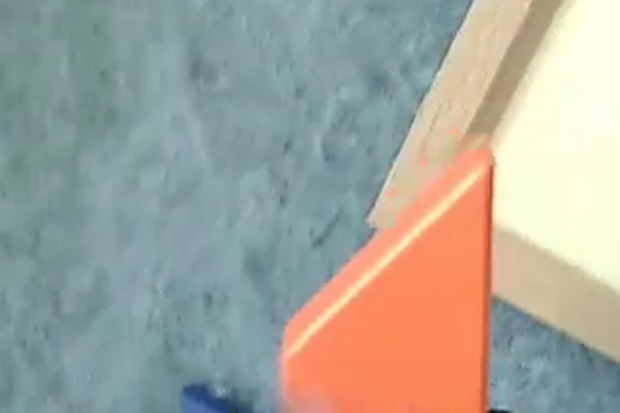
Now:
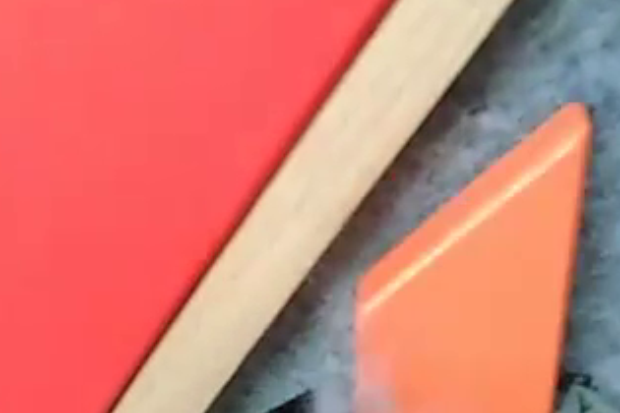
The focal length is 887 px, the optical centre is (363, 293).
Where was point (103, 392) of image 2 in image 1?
out of view
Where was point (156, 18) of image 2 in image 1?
out of view
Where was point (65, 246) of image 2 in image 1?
out of view
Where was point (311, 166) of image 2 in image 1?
out of view
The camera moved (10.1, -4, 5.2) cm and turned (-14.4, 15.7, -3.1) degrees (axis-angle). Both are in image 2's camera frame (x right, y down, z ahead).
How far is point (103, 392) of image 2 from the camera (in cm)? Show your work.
Same point in image 1: out of view, so can't triangulate
Estimated depth ≈ 11.1 cm
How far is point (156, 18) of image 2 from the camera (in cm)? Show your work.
Same point in image 1: out of view, so can't triangulate
Estimated depth ≈ 9.0 cm
